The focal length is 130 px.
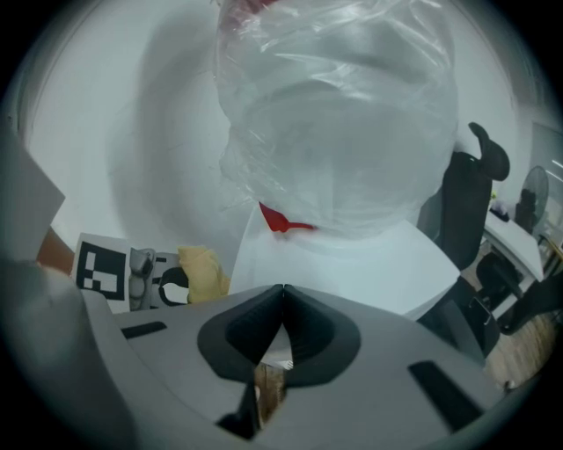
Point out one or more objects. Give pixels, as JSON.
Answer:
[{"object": "cloth", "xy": [205, 270]}, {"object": "black office chair", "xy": [471, 202]}]

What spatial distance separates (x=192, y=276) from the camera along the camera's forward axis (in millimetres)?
149

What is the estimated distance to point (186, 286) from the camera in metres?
0.17
